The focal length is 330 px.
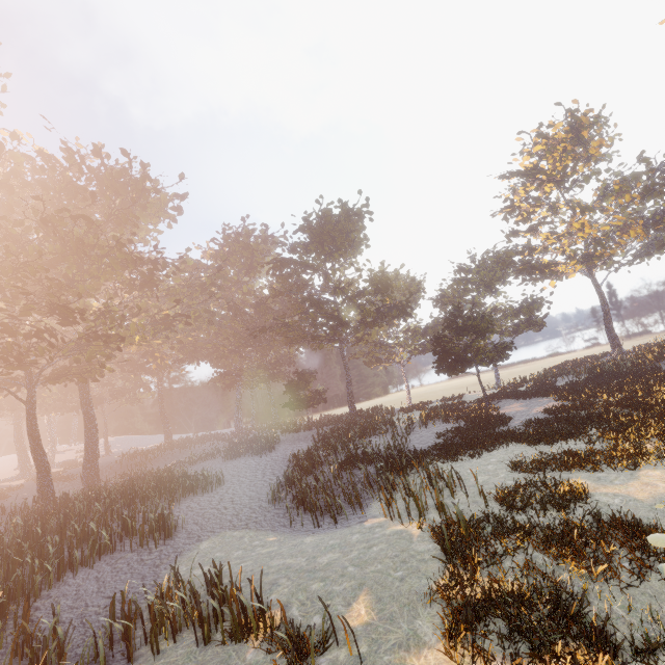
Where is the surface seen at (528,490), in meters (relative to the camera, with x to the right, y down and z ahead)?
(6.82, 5.52, 11.59)

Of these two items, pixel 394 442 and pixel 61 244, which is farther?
pixel 61 244

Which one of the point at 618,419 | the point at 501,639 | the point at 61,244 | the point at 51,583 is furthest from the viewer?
the point at 61,244

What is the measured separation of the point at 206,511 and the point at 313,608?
12847 mm

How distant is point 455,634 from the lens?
20.3 feet

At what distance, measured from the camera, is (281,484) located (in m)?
20.8

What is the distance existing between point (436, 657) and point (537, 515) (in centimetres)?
529

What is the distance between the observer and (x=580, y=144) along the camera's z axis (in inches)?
1655

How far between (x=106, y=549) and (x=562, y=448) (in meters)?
20.4

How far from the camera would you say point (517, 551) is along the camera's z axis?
848 cm

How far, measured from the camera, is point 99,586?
38.7 ft

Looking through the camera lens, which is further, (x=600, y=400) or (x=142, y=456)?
(x=142, y=456)

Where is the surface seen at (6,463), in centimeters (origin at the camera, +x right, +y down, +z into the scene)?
(-6013, 2426, 6138)

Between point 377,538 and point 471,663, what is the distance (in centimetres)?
539

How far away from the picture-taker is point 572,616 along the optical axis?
620 cm

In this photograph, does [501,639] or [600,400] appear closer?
[501,639]

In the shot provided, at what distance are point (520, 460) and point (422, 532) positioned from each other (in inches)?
244

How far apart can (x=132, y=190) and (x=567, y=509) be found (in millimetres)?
43715

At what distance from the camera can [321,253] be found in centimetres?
3962

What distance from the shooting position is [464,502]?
11.9m

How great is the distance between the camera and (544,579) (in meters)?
7.23

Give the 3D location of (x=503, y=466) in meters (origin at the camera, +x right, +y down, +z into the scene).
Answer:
(7.45, 5.82, 14.48)

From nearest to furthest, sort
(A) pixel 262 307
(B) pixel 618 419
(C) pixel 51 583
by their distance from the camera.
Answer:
(C) pixel 51 583 < (B) pixel 618 419 < (A) pixel 262 307
